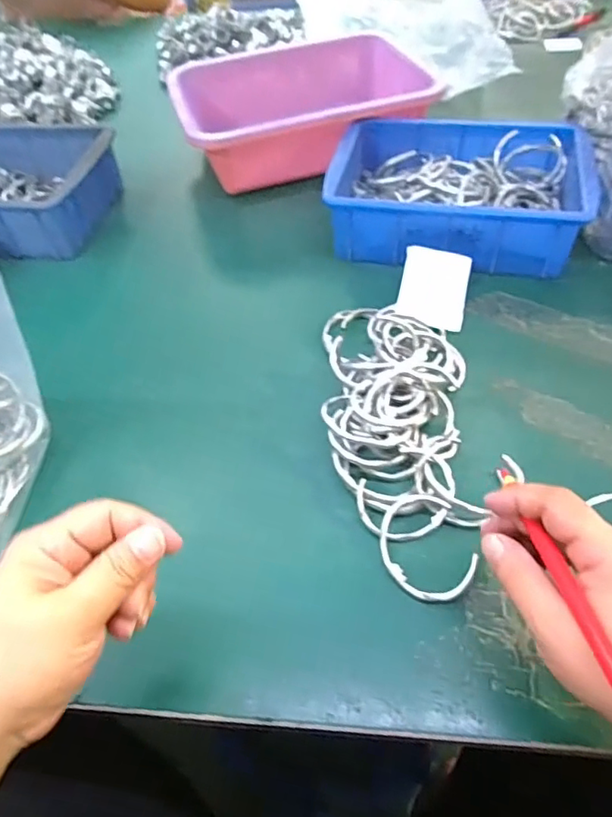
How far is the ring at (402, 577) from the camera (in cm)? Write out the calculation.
Edges: (393, 504), (457, 599)
Real size ~ 7.3 cm
Apparent size = sqrt((457 - 393)**2 + (599 - 504)**2) = 115 px
Focal length ~ 550 px
Depth = focal length * real size / apparent size = 550 * 7.3 / 115 = 34.9 cm
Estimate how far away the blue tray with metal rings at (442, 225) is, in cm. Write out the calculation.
Edges: (322, 192), (599, 203)
Real size ~ 28.6 cm
Apparent size = sqrt((599 - 322)**2 + (203 - 192)**2) = 277 px
Depth = focal length * real size / apparent size = 550 * 28.6 / 277 = 56.8 cm
